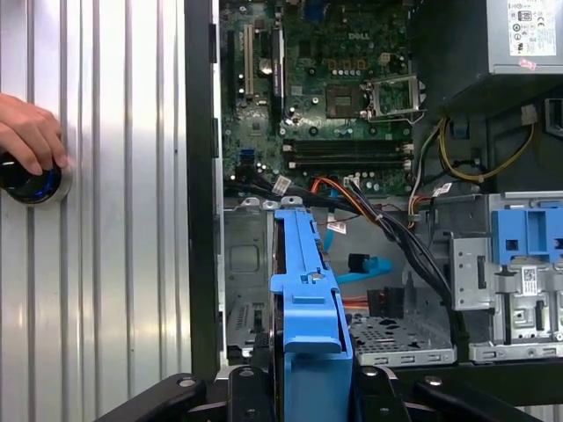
Query: What's the depth to the spot at pixel <367, 332>, in inches? Round it. Just the number.
Result: 14
Query: Give me the depth of the disk at <307, 290>. Answer in inches. Round it. Just the number.
Result: 5
Query: From the camera's point of view, which is nearer: the spot at pixel <374, 373> or the spot at pixel <130, 73>?
Result: spot at pixel <374, 373>
Query: If I'm looking through this camera, how far away is the spot at pixel <464, 325>, in inches? Round it. Just the number.
Result: 12
Query: How far from the camera would you say the spot at pixel <465, 205> is, in inches? Round it. Just the number.
Result: 13
Query: Give the 3D distance separating the spot at pixel <464, 325> and the disk at <307, 290>. Answer in inches. Round it. Just the number.
Result: 10
Query: Which of these two is further from the camera: the spot at pixel <174, 138>, the spot at pixel <164, 410>?
Result: spot at pixel <174, 138>
Query: How far do you reckon the spot at pixel <174, 138> is from the spot at pixel <367, 332>, in inches? Round it. Just the number.
Result: 13
